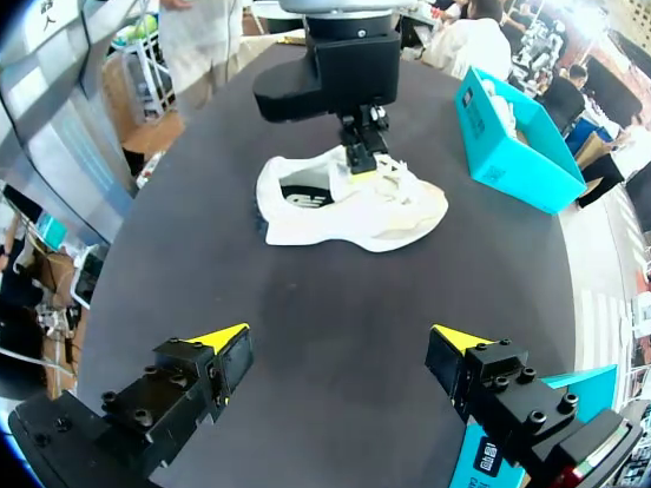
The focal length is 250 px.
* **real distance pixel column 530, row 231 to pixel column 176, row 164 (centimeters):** 76.4
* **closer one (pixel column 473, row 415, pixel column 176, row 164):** pixel column 473, row 415
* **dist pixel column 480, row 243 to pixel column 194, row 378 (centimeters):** 46.3
